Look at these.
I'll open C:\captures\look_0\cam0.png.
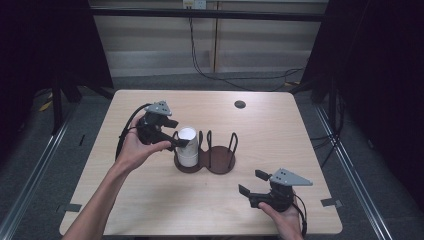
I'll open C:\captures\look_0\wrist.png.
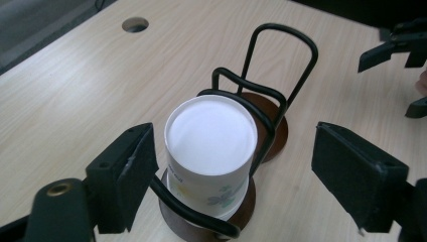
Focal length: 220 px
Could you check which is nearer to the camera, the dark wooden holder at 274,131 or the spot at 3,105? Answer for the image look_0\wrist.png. the dark wooden holder at 274,131
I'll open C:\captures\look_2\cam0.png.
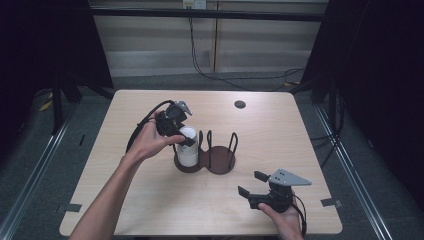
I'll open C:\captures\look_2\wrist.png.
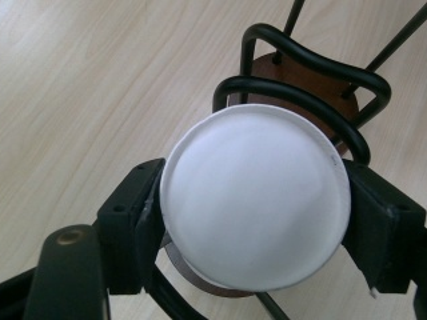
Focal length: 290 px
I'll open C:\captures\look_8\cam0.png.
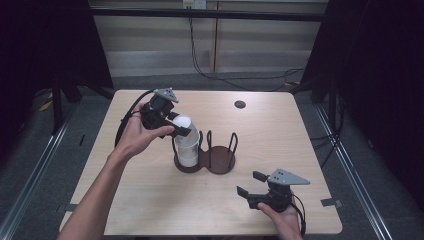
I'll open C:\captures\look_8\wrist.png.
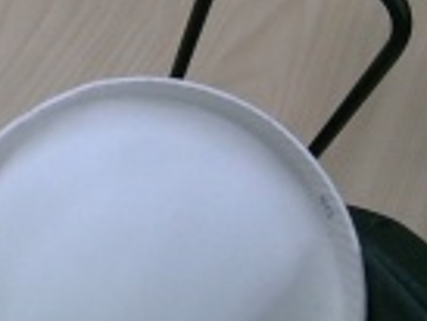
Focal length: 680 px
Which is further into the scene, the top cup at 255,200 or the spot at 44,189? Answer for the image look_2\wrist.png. the spot at 44,189
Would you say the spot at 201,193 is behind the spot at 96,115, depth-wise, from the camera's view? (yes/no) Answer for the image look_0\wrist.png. no
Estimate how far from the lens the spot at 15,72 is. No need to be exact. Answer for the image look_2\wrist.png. approximately 254 mm
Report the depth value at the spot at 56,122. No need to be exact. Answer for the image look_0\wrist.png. approximately 290 mm
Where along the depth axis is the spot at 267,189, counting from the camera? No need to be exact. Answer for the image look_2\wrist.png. approximately 79 mm
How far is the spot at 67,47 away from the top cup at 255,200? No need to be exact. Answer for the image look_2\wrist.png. approximately 257 mm
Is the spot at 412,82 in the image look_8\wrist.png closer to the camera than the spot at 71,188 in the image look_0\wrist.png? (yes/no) no
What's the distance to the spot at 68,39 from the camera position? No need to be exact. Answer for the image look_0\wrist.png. approximately 378 mm
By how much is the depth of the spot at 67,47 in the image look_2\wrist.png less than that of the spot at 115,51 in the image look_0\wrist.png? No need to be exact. 108 mm
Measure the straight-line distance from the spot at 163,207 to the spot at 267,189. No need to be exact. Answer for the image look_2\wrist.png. approximately 29 mm
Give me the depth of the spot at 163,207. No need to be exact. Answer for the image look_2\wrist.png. approximately 80 mm
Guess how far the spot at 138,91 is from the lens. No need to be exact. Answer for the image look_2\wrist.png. approximately 250 mm
